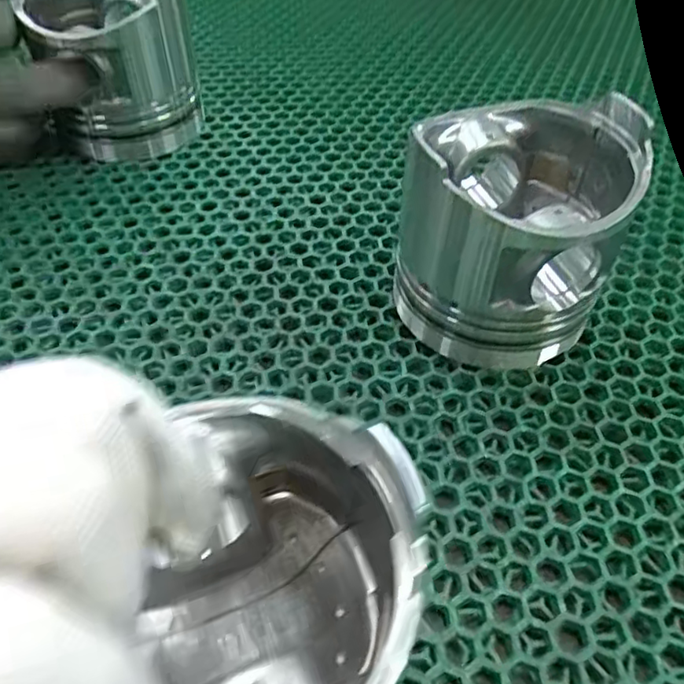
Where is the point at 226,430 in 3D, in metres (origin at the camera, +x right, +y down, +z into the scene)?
(-0.030, 0.023, 0.165)

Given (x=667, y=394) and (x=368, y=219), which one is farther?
(x=368, y=219)

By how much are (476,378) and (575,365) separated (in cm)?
4.4

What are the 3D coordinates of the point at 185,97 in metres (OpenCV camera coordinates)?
(-0.090, -0.140, 0.359)

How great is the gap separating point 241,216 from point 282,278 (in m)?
0.053

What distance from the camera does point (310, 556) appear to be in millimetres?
183

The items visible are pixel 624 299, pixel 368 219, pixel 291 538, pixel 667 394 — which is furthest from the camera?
pixel 368 219

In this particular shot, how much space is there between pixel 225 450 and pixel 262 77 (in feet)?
1.134

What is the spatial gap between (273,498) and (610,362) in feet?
0.543

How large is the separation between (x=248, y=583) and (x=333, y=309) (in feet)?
0.450

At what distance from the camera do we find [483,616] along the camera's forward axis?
20.3 centimetres

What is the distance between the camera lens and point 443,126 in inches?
10.15

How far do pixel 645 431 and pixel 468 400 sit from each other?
7.0 centimetres

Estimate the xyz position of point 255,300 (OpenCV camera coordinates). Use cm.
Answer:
(-4.1, -1.9, 29.5)

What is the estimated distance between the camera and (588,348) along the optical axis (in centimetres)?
27.5

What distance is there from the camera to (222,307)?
0.952 ft

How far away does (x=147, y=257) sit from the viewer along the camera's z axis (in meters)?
0.311

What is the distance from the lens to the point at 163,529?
0.459ft

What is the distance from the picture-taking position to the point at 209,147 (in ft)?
1.224

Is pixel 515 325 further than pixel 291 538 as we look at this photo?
Yes

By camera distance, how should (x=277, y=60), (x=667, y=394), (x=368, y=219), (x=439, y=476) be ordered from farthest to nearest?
(x=277, y=60), (x=368, y=219), (x=667, y=394), (x=439, y=476)

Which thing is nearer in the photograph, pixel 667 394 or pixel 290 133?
pixel 667 394

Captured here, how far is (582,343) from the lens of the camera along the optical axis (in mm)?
276
